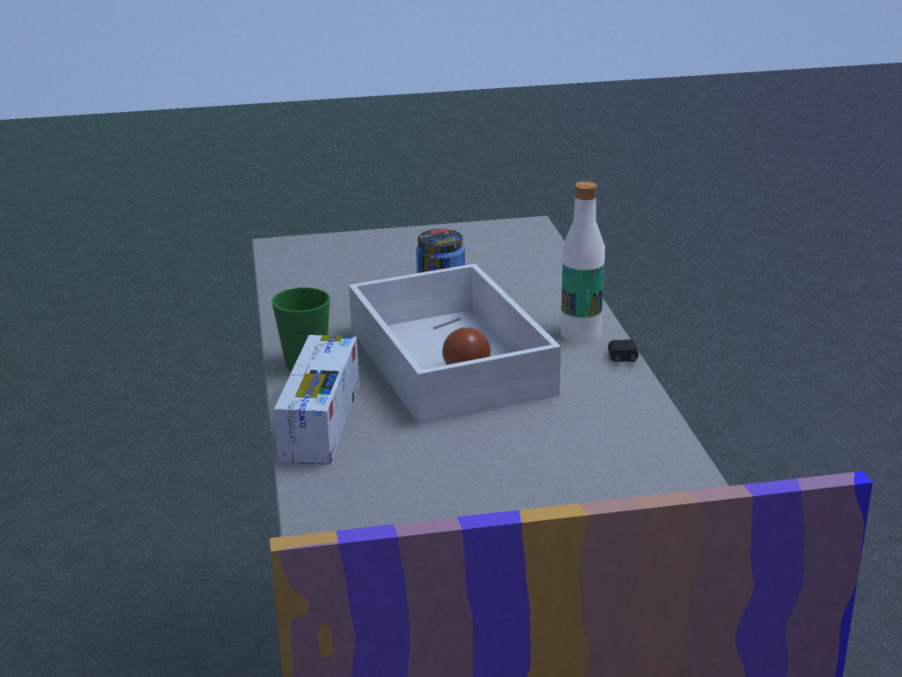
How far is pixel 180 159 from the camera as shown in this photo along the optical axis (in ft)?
17.904

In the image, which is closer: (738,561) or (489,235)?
(738,561)

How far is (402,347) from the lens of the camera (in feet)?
5.593

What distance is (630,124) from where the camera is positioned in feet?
19.028

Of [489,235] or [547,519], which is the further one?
[489,235]

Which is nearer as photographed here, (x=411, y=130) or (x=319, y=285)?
(x=319, y=285)

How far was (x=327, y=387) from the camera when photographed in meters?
1.608

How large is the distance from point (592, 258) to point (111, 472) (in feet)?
6.045

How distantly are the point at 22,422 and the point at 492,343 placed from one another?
2.041m

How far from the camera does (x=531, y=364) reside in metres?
1.696

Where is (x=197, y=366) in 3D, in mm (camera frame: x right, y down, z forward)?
(-740, 81, 3771)

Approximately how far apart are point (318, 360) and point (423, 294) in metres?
0.305

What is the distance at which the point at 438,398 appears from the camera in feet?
5.462

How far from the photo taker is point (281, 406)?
1566 mm

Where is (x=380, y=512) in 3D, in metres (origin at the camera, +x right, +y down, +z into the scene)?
(-0.081, 0.202, 1.494)

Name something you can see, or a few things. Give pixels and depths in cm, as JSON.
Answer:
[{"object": "ball", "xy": [465, 345], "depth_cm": 174.5}, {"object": "bottle", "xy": [583, 271], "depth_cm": 182.5}]

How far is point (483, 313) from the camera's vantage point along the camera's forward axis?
1.933 metres

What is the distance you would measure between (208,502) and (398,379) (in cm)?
153.6
